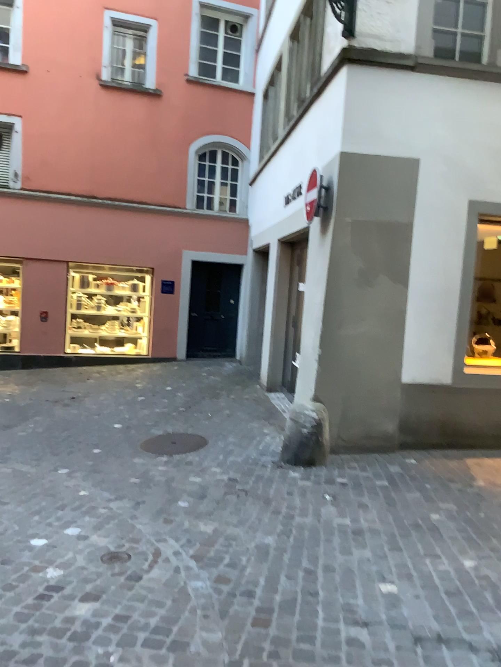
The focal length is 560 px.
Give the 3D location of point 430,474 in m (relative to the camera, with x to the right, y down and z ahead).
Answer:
(1.54, 1.26, 4.75)

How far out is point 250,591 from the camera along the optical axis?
279cm

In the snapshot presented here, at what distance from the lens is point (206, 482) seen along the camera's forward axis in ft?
14.6

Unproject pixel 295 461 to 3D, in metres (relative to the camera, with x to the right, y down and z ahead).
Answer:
(0.40, 1.19, 4.91)

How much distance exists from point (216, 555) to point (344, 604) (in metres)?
0.81

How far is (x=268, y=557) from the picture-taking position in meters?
3.16

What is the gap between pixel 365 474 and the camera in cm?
472

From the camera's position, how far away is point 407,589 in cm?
284

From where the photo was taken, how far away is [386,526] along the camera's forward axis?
362cm

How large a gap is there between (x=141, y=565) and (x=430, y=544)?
1714 mm

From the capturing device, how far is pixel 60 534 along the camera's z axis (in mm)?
3367

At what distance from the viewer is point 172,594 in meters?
2.72

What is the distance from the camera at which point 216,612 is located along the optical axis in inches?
102

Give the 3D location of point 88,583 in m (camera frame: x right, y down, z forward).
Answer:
(-0.80, 1.28, 2.77)
